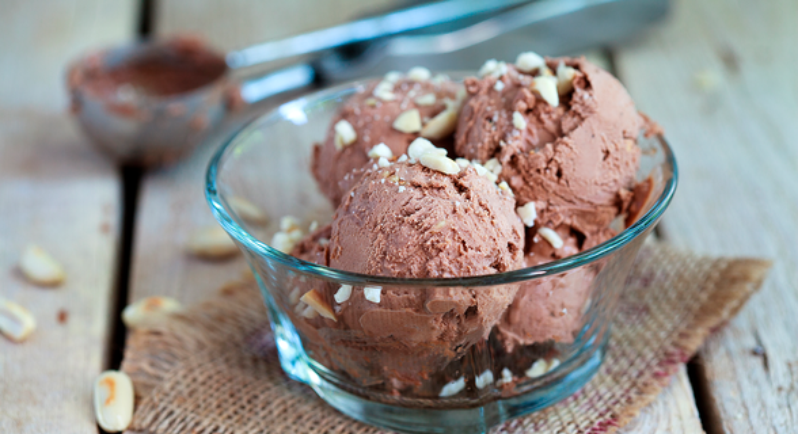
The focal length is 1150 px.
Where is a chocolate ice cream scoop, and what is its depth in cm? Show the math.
Pixel: (414, 247)
Opposite edges: (354, 377), (474, 171)
Apparent size = √((474 − 354)² + (377 − 171)²) = 238 px
Real size ≈ 5.7 cm
Distance = focal length × real size ÷ apparent size = 1150 × 5.7 ÷ 238 = 27.5 cm
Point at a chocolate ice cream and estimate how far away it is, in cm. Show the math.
Pixel: (466, 219)
Opposite edges: (327, 365), (604, 72)
Apparent size = √((604 − 327)² + (365 − 72)²) = 403 px
Real size ≈ 10.2 cm
Distance = focal length × real size ÷ apparent size = 1150 × 10.2 ÷ 403 = 29.1 cm
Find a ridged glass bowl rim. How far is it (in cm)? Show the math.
Pixel: (405, 281)
Opposite edges: (205, 187), (653, 224)
Apparent size = √((653 − 205)² + (224 − 187)²) = 450 px
Real size ≈ 10.8 cm
Distance = focal length × real size ÷ apparent size = 1150 × 10.8 ÷ 450 = 27.6 cm
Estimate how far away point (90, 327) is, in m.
0.350
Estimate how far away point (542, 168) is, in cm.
29.1
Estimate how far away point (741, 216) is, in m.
0.386
